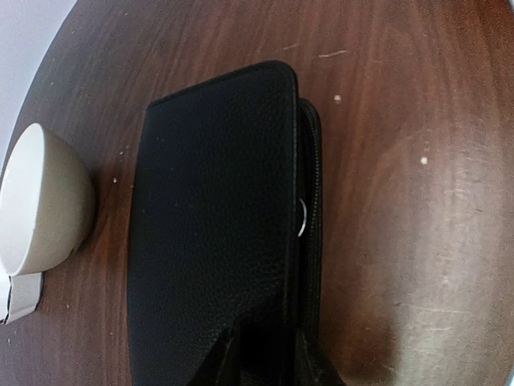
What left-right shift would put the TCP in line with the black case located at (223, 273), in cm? 1.6cm left
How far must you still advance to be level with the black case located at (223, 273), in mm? 16mm
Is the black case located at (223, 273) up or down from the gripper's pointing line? up
